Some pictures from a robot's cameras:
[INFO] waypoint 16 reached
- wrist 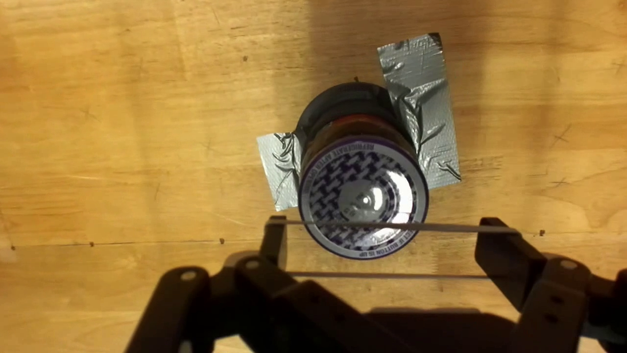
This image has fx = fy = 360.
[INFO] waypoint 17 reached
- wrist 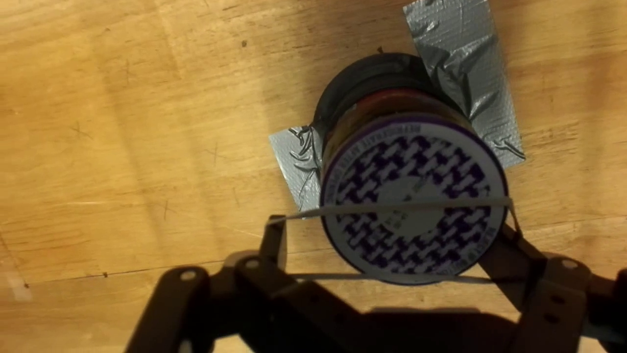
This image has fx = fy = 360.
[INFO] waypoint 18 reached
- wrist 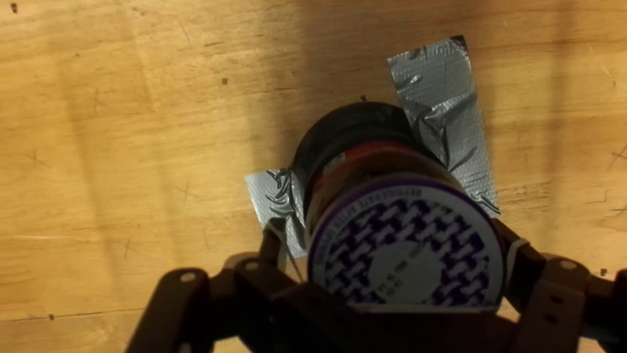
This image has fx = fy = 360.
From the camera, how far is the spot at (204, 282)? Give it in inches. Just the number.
4
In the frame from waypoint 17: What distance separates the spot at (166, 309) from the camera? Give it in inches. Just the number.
4
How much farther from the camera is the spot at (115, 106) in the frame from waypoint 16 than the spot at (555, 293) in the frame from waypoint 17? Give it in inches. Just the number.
9
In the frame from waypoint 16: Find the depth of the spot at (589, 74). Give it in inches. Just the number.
11
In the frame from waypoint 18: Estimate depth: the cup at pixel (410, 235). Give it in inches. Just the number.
5
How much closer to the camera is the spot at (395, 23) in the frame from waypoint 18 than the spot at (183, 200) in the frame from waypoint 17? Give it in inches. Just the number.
3
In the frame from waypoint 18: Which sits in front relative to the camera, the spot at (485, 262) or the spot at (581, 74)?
spot at (485, 262)
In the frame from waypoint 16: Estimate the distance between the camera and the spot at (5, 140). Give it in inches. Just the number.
13
